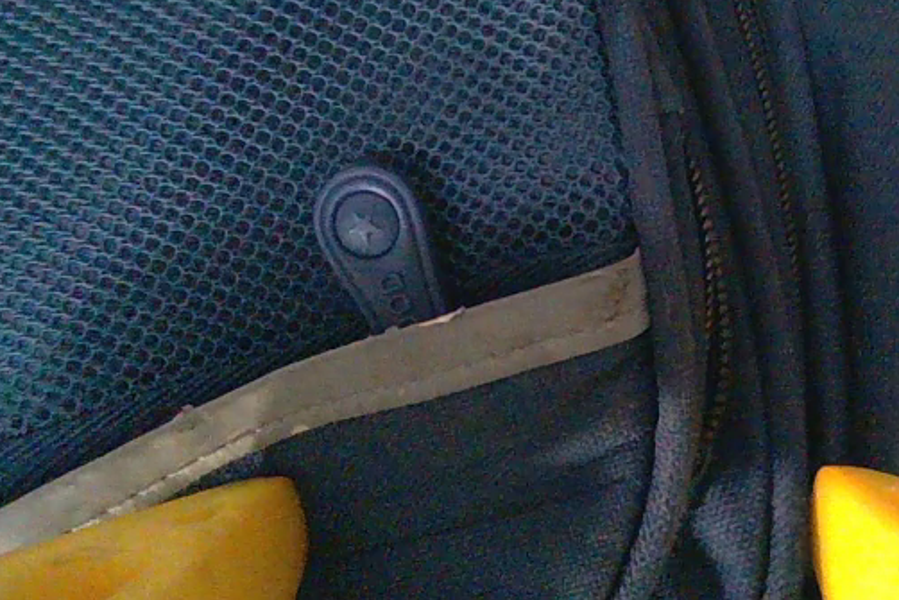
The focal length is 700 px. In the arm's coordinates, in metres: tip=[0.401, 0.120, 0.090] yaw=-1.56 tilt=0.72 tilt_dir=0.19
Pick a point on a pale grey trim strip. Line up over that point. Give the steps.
Pale grey trim strip: at (344, 382)
Spot straight below the gripper: (554, 507)
Offset right in the image ≈ -0.024 m
Offset up in the image ≈ 0.016 m
Image right, in the arm's axes = (cos(yaw), sin(yaw)) = (cos(-1.56), sin(-1.56)) = (0.011, -1.000)
Image up, in the arm's axes = (-sin(yaw), cos(yaw)) = (1.000, 0.011)
Move = offset right · image right + offset up · image up = -0.024 · (0.011, -1.000) + 0.016 · (1.000, 0.011) = (0.016, 0.024) m
Goal = tip + move = (0.401, 0.120) + (0.016, 0.024) = (0.417, 0.144) m
Length of the move = √(0.016² + 0.024²) = 0.029 m
Lined up already (within 0.02 m)? 0.029 ≥ 0.02, so no
